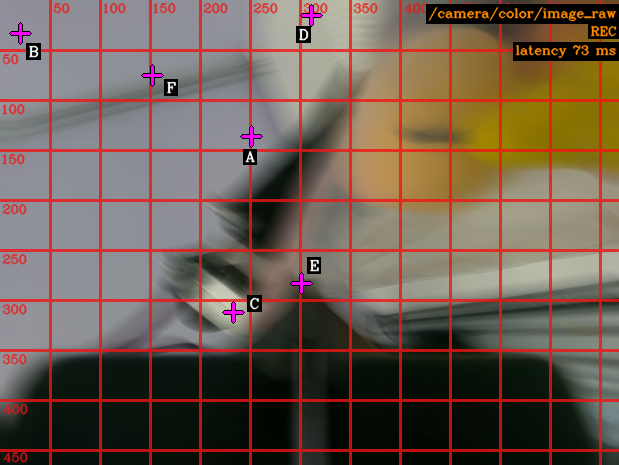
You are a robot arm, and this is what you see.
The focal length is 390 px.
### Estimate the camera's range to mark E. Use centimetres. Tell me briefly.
Depth: 13.5 centimeters.

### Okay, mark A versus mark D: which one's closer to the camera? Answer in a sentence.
Mark D is closer to the camera.

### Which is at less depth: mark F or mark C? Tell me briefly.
Mark C, by the look of it.

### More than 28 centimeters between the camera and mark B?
Yep.

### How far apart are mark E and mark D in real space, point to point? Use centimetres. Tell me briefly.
Roughly 53.2 centimeters in a straight line.

